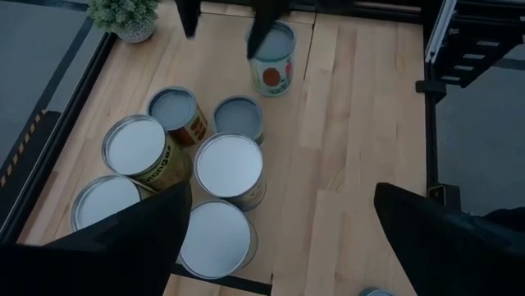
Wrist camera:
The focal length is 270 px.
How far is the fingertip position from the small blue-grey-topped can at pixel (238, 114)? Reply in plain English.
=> 23.4 centimeters in a straight line.
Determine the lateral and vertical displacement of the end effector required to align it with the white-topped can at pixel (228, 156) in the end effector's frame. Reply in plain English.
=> To line the gripper up with the white-topped can at pixel (228, 156) in its own frame, it should move 4.7 centimeters to the left and 4.2 centimeters down.
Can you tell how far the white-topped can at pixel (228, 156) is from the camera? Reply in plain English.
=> Around 26.9 centimeters.
